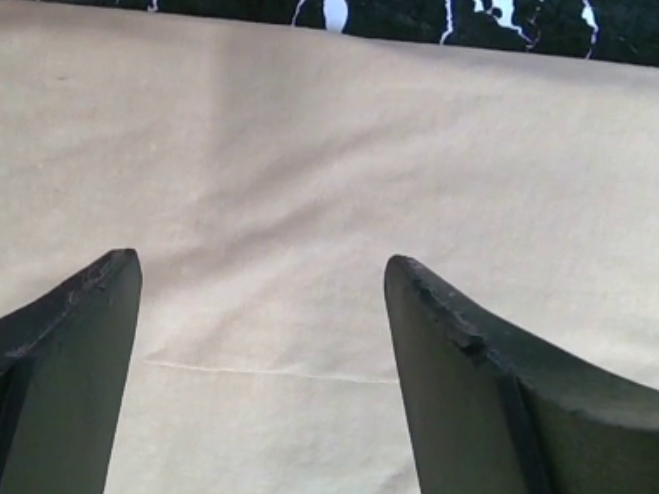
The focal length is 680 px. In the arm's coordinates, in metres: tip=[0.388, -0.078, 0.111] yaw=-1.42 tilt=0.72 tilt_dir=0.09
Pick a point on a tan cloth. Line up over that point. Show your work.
Tan cloth: pixel (628, 211)
Where the gripper would land: (248, 197)
Offset right in the image ≈ 0.142 m
Offset up in the image ≈ -0.004 m
Image right, in the arm's axes = (cos(yaw), sin(yaw)) = (cos(-1.42), sin(-1.42)) = (0.150, -0.989)
Image up, in the arm's axes = (-sin(yaw), cos(yaw)) = (0.989, 0.150)
Move = offset right · image right + offset up · image up = 0.142 · (0.150, -0.989) + (-0.004) · (0.989, 0.150) = (0.017, -0.141) m
Target = tip + move = (0.388, -0.078) + (0.017, -0.141) = (0.405, -0.219) m
Length of the move = √(0.017² + (-0.141)²) = 0.142 m
Already lined up (within 0.02 m)? 0.142 ≥ 0.02, so no
